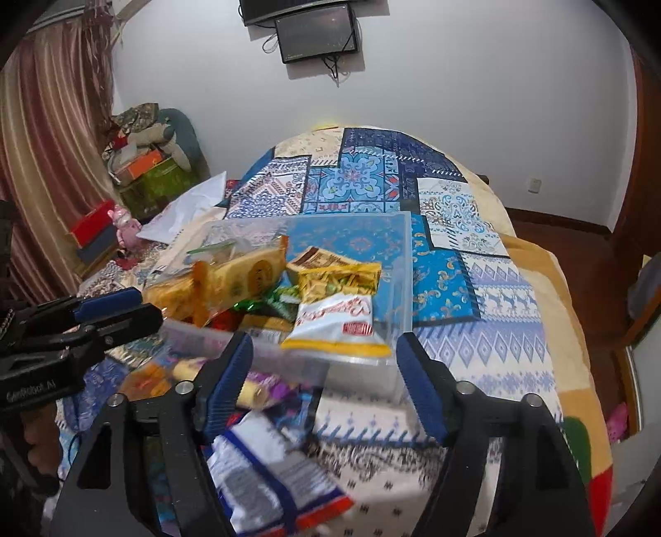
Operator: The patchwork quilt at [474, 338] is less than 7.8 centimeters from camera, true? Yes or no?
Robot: no
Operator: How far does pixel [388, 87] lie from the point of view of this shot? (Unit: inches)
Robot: 39.7 inches
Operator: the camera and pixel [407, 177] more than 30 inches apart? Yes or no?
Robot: no
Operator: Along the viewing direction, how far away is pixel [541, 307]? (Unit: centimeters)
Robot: 20.3 centimeters
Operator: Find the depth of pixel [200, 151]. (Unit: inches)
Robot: 56.6 inches
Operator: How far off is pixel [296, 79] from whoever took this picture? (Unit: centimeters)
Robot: 108.1 centimeters
